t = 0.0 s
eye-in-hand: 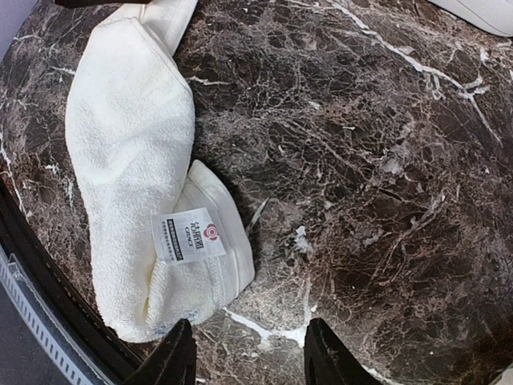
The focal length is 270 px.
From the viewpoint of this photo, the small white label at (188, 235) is fifteen centimetres away.
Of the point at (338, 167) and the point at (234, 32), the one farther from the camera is the point at (234, 32).
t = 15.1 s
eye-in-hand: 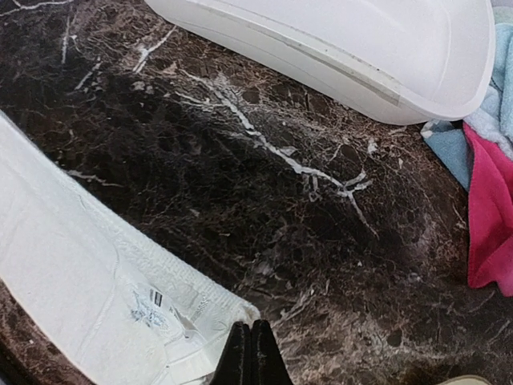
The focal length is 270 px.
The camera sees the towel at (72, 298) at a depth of fourteen centimetres.
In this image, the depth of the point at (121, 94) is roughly twenty-four centimetres.
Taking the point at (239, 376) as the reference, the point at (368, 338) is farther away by thirteen centimetres.
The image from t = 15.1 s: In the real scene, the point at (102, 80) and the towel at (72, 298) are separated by twenty-one centimetres, point to point.
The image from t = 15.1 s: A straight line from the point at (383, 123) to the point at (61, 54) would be thirty-seven centimetres long.
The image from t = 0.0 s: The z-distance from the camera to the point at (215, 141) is twenty centimetres.
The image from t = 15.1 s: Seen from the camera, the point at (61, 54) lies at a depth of twenty-five centimetres.
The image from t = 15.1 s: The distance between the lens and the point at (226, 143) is twenty-two centimetres.
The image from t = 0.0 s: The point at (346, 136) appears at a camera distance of eighteen centimetres.
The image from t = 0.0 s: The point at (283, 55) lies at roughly nineteen centimetres from the camera.
